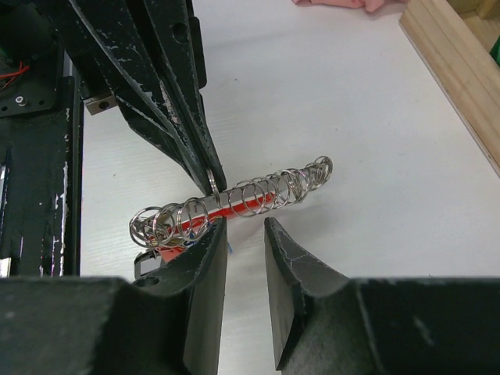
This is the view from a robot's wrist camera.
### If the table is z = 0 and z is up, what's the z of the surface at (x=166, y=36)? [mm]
173

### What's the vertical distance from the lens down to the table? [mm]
273

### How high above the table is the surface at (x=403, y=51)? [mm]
0

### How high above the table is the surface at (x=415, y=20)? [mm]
22

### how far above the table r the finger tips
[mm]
129

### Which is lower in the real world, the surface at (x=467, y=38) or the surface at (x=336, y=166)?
surface at (x=336, y=166)

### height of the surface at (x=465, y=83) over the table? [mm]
27

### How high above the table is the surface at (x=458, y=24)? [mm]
52

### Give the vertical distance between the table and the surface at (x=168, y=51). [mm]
169

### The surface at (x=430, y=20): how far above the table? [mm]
36

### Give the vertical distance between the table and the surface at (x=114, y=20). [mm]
184

